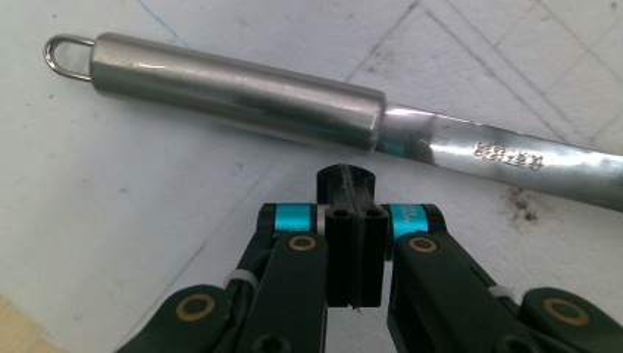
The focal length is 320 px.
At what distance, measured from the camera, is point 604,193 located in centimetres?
10.5

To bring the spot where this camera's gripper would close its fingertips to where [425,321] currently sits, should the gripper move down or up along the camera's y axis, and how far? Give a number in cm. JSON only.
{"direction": "down", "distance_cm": 1.8}

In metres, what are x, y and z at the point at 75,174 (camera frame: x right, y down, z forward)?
(-0.096, -0.001, 0.129)

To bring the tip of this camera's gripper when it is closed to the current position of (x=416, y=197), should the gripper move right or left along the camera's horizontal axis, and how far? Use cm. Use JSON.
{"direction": "right", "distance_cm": 3.0}

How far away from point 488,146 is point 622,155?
50 millimetres

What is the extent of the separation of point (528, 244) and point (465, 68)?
2.73 inches

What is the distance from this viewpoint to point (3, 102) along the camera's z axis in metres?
0.127

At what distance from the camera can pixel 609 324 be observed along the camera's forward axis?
0.051 meters

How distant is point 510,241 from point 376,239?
0.247ft

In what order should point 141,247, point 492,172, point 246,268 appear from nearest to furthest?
point 246,268, point 492,172, point 141,247

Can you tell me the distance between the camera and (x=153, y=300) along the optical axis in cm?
13.4

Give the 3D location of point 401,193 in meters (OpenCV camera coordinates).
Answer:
(0.034, 0.006, 0.119)

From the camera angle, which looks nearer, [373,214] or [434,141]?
[373,214]

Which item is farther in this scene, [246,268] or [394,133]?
[394,133]

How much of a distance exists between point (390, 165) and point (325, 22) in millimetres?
56

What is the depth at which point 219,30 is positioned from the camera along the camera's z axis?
11.6cm

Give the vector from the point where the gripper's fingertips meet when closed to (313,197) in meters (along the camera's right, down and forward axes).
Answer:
(-0.009, 0.001, 0.009)

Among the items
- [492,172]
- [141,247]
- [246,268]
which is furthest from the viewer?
[141,247]

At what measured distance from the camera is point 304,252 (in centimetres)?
6.7

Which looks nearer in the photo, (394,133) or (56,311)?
(394,133)

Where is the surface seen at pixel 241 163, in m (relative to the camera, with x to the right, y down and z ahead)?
(-0.027, -0.005, 0.123)

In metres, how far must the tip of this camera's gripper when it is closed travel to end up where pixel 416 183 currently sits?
0.030

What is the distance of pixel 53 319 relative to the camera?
139 millimetres

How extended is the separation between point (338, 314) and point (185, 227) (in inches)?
2.78

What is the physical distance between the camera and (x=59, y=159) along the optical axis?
12.8 cm

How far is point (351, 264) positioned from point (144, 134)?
97mm

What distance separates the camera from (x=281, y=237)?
0.233 ft
